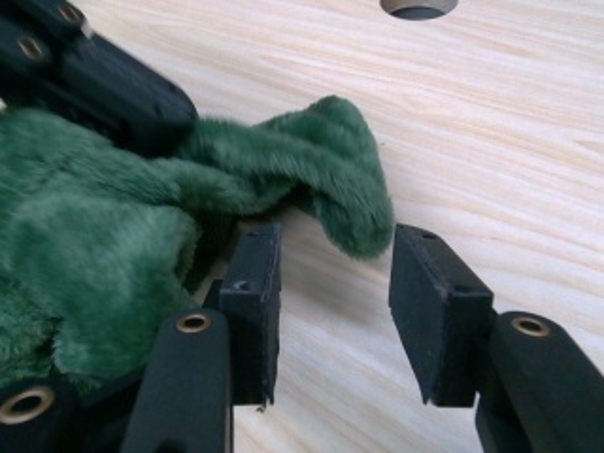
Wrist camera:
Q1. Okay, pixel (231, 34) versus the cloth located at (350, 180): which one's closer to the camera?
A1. the cloth located at (350, 180)

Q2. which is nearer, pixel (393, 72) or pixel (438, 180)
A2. pixel (438, 180)

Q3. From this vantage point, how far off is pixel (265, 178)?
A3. 14.3 centimetres

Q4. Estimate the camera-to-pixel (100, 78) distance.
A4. 12.3 centimetres

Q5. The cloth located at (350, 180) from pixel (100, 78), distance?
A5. 8.3 centimetres

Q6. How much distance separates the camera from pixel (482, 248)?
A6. 16.6 centimetres

